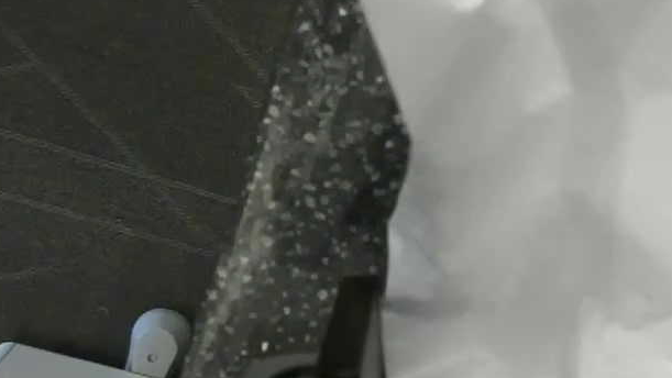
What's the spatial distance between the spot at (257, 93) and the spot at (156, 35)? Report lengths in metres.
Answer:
0.137 metres
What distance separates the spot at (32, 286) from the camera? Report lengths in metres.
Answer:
1.113 metres
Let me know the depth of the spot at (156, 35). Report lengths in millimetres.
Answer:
1016 millimetres
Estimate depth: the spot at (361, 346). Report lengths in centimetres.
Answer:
12.8 centimetres
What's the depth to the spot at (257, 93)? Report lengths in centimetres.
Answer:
102.9 centimetres
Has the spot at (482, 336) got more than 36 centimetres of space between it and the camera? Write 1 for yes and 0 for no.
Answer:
0
